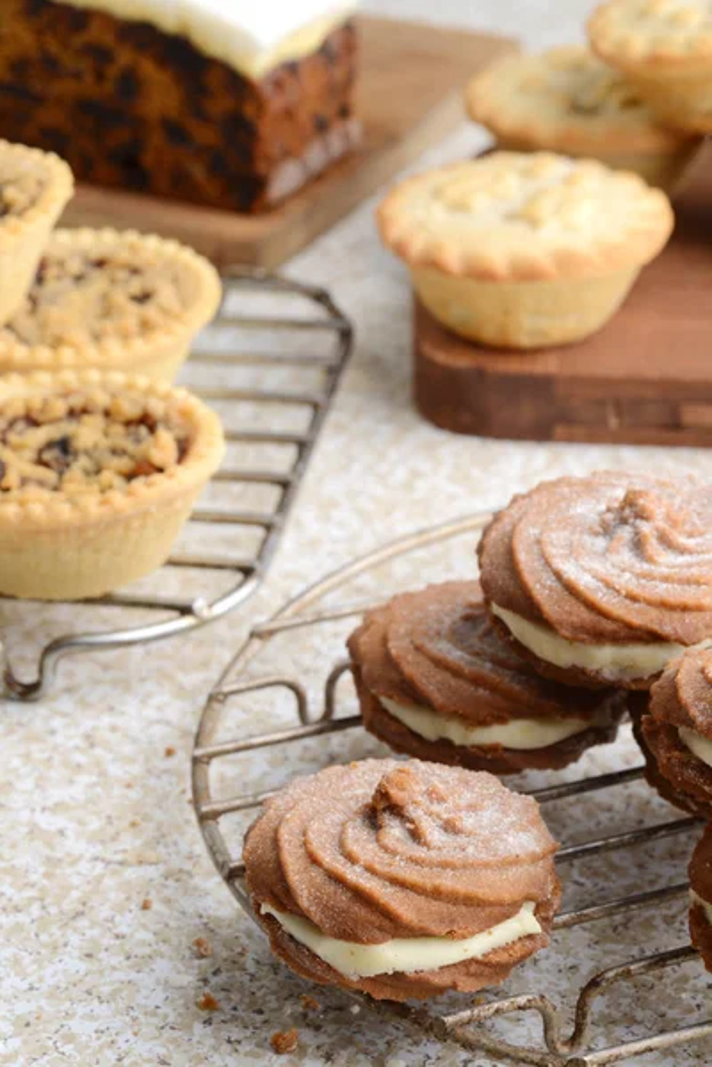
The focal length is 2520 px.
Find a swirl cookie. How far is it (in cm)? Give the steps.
Location: (401, 877)
Endpoints: (248, 866), (558, 888)
Span in the image = √((558 − 248)² + (888 − 866)²) = 311 px
Real span ≈ 5.8 cm
Distance from the camera = focal length × real span ÷ span in the image = 2520 × 5.8 ÷ 311 = 47.0 cm
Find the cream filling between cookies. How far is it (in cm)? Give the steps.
Location: (404, 948)
Endpoints: (262, 913), (540, 930)
Span in the image = √((540 − 262)² + (930 − 913)²) = 279 px
Real span ≈ 5.2 cm
Distance from the camera = focal length × real span ÷ span in the image = 2520 × 5.2 ÷ 279 = 47.0 cm
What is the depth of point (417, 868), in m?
0.469
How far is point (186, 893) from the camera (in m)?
0.536
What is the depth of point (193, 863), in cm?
54.5
